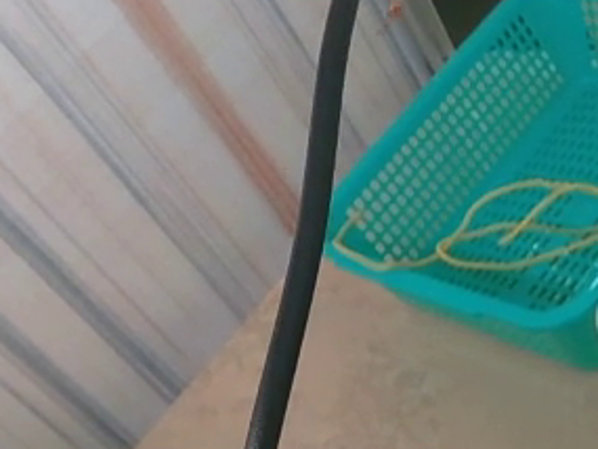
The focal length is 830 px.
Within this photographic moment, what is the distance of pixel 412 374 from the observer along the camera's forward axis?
0.646 m

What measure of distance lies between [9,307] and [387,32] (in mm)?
506

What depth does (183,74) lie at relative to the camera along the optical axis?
79.3 cm

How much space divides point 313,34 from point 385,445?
0.455m

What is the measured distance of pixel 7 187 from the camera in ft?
2.314

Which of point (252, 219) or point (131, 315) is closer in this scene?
point (131, 315)

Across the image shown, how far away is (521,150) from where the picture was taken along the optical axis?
2.487 ft

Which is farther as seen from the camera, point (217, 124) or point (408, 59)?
point (408, 59)

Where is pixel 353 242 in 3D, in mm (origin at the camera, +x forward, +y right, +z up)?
(683, 44, -15)

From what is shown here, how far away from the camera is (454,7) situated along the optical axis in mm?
2698

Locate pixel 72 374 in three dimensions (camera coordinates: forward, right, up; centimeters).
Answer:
(77.2, -21.7, -14.3)

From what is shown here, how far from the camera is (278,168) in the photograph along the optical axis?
88.1cm

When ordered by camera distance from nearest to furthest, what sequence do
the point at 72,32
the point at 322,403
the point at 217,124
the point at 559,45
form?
1. the point at 322,403
2. the point at 72,32
3. the point at 559,45
4. the point at 217,124

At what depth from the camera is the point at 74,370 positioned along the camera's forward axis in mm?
772

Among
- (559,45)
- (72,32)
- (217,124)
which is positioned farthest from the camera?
(217,124)

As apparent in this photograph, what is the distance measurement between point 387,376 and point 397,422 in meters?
0.047

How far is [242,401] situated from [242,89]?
315 millimetres

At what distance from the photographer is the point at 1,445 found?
738mm

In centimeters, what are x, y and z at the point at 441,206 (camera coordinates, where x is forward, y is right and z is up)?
(72.9, 12.3, 1.5)

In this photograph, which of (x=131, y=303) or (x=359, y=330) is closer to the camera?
(x=359, y=330)

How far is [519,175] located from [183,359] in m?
0.376

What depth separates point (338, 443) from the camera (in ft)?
2.073

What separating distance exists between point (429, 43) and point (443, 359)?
44.0cm
